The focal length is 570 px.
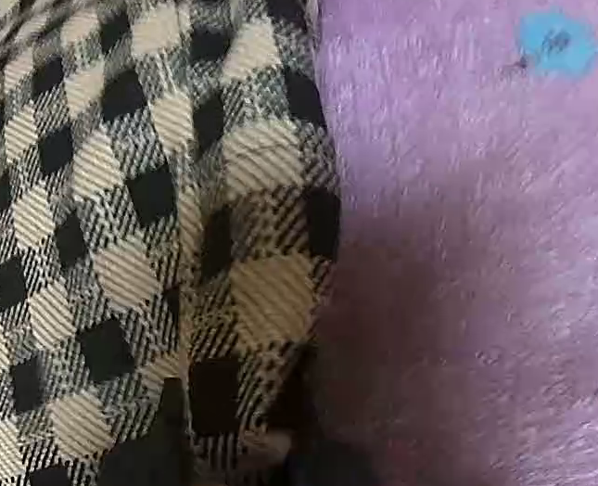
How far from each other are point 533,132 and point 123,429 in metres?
0.135

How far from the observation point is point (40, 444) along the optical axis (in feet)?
0.428

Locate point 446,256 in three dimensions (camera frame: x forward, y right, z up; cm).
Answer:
(15.1, 4.0, -0.4)

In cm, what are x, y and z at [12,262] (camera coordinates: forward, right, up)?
(15.4, -8.5, -0.6)

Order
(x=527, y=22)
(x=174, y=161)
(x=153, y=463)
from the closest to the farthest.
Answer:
1. (x=153, y=463)
2. (x=174, y=161)
3. (x=527, y=22)

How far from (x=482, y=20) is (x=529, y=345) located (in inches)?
4.05

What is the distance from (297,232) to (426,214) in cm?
6.0

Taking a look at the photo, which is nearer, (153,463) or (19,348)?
(153,463)

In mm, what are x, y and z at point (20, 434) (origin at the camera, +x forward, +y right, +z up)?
(134, -73, -52)

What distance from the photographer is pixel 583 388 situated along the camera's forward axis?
4.89 inches

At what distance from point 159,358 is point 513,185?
103 mm

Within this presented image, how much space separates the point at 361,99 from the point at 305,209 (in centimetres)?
8.1

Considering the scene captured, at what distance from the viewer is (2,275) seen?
0.154 meters

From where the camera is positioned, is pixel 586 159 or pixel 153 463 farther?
pixel 586 159

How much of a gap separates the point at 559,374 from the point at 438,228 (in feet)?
0.170

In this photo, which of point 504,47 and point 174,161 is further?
point 504,47

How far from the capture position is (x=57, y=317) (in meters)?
0.141

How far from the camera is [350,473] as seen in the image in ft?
0.300

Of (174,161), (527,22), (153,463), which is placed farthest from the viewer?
(527,22)

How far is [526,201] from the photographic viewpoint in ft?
0.482

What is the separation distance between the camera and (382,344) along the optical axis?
148 mm

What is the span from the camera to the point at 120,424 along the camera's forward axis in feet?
0.411

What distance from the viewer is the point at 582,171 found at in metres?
0.142
